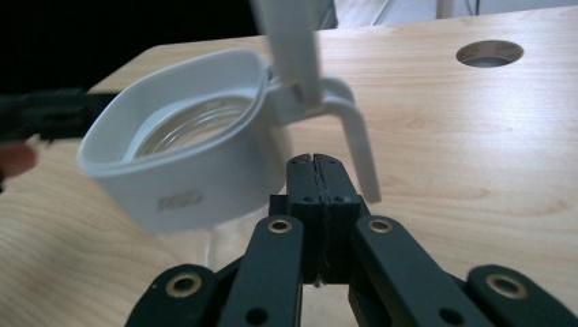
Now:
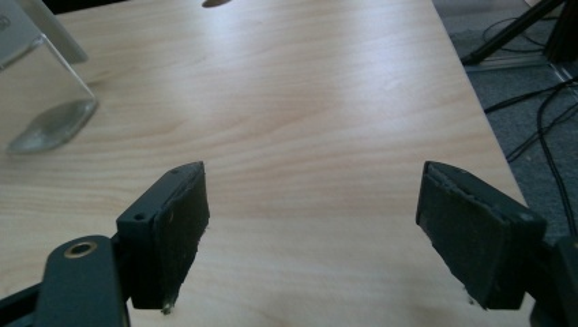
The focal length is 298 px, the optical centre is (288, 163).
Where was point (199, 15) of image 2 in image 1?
[462, 78]
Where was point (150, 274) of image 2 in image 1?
on the gripper
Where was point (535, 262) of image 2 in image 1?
on the gripper
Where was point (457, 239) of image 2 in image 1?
on the gripper
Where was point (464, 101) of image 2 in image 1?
out of view
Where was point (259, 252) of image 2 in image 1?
out of view
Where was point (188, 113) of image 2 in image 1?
out of view
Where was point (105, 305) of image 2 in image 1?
on the gripper
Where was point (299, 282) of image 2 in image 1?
out of view
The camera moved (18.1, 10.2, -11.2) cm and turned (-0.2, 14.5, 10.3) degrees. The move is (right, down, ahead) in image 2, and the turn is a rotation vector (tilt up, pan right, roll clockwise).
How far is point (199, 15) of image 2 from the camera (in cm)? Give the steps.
Match in image 1: (462, 78)
Lens distortion: small
Without the rotation = (462, 78) rotated by (0.2, -14.5, -10.3) degrees = (357, 65)
Parallax in x = 357 - 199 = 158 px
Pixels from centre = 357 - 288 = 69 px
Depth = (focal length · move right - pixels from centre · move ahead) / parallax = (298 · 18.1 - 69 · (-11.2)) / 158 = (5393.8 - (-772.8)) / 158 = 6166.6 / 158 = 39.0 cm
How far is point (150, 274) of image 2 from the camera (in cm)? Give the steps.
Match in image 1: it moves with the camera, so can't triangulate
Depth by eye ≈ 6.8 cm
